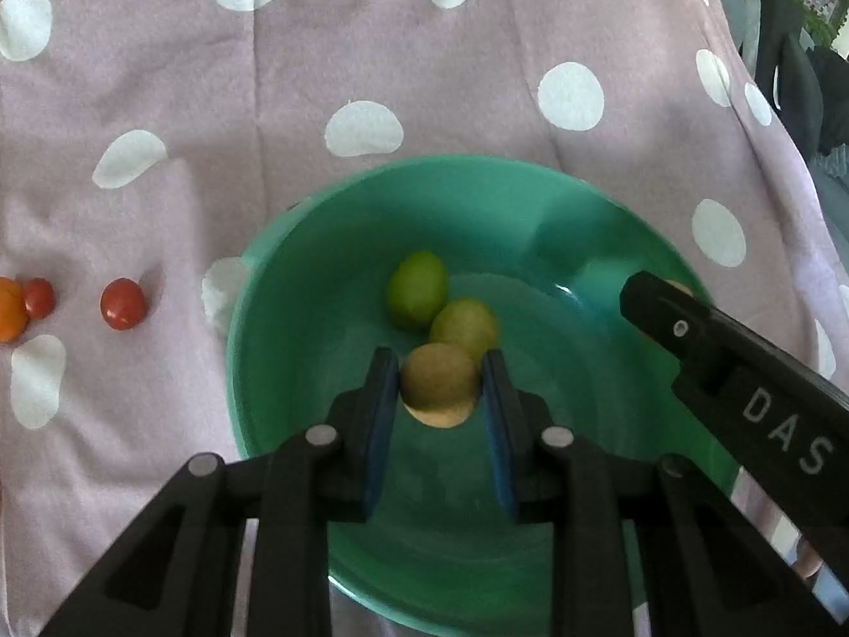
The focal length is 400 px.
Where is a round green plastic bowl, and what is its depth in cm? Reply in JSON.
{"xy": [526, 240], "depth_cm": 22.4}
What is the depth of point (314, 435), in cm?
7.5
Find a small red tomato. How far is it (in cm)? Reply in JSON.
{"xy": [121, 304], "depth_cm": 16.8}
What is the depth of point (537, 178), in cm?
20.0
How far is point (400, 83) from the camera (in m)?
0.334
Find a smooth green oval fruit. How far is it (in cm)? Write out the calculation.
Location: (419, 284)
Edges: (417, 252), (417, 331)
Size in pixels = 331 − 252 = 79 px
True size ≈ 4.1 cm
Distance from the camera = focal length × true size ÷ size in pixels = 400 × 4.1 ÷ 79 = 20.8 cm
